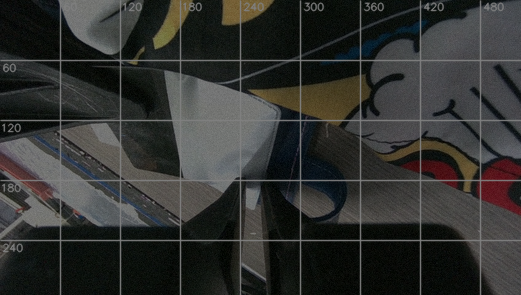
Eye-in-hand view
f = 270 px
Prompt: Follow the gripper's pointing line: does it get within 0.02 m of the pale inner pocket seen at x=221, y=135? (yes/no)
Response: no

